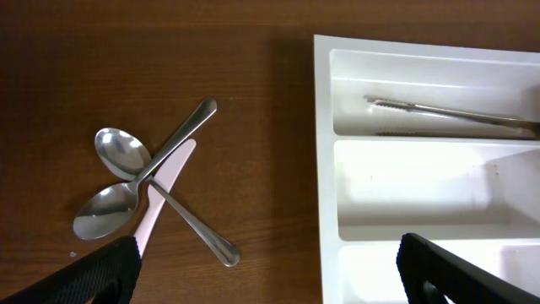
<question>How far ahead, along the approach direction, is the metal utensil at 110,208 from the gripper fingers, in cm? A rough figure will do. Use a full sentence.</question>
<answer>Counting only the direction the gripper points, the metal utensil at 110,208 is ahead of the jaw tips by 15 centimetres.</answer>
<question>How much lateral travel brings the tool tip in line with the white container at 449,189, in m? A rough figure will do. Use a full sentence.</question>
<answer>The left/right displacement of the white container at 449,189 relative to the tool tip is 0.21 metres to the right.</answer>
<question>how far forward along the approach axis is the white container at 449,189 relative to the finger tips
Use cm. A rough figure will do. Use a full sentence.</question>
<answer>Counting only the direction the gripper points, the white container at 449,189 is ahead of the jaw tips by 20 centimetres.</answer>
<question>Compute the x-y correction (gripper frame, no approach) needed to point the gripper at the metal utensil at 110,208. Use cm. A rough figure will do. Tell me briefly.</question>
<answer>Shift 16 centimetres to the left and 10 centimetres down.</answer>
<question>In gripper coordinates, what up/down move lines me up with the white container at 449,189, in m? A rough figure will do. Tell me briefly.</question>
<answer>It's 0.11 metres down in the gripper's frame.</answer>
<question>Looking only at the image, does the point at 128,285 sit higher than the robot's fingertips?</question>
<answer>No.</answer>
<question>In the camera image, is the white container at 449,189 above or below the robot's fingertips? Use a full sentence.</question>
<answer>In the camera image, the white container at 449,189 is above the robot's fingertips.</answer>
